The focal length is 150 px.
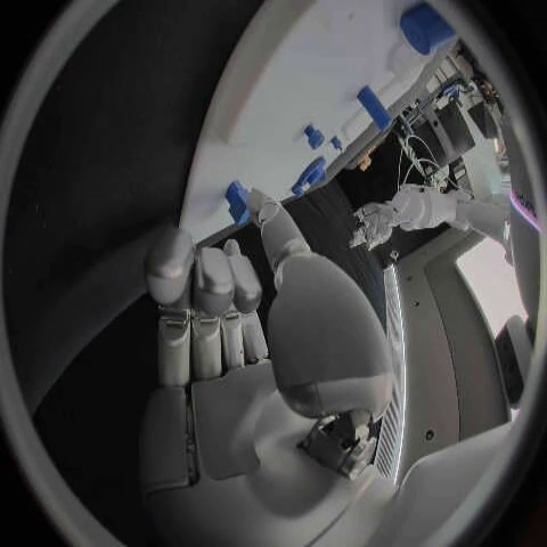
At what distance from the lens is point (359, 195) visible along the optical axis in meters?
2.23

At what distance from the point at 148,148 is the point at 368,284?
82.57 inches

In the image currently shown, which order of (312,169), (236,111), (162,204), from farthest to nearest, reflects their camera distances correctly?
(312,169), (162,204), (236,111)

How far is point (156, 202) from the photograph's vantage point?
83 millimetres

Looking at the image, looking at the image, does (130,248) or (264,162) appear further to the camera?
(264,162)

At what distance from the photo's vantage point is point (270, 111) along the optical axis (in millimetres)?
65

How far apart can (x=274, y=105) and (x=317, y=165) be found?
0.20 metres

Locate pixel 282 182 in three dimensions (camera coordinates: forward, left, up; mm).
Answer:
(220, -20, 112)

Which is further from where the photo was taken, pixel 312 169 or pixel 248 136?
pixel 312 169

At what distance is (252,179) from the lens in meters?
0.15

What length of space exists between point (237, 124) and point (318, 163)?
21.8cm

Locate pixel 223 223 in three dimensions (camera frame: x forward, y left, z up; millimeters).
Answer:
(191, 59, 52)

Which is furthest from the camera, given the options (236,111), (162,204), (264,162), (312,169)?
(312,169)

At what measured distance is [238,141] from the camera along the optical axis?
0.232ft

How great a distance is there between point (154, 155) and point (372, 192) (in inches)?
112.49

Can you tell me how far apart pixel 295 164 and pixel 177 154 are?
0.17m

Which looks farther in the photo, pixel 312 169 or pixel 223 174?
pixel 312 169

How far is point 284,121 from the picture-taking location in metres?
0.08

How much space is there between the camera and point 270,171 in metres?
0.16

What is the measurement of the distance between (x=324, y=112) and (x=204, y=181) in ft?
0.37

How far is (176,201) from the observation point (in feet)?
0.32

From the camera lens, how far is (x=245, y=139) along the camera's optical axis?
73mm

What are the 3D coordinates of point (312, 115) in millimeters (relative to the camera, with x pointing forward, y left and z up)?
(94, -34, 100)
